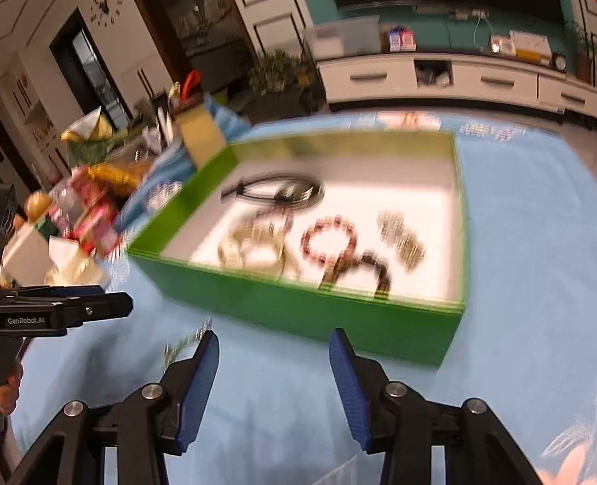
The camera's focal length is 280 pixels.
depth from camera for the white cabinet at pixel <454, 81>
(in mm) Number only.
1307
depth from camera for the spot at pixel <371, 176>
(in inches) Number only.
12.1
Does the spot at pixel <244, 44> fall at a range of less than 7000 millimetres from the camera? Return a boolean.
true
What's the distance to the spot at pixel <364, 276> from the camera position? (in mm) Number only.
226
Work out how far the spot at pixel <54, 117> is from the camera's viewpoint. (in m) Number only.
2.306
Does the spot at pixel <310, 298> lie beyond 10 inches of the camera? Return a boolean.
false
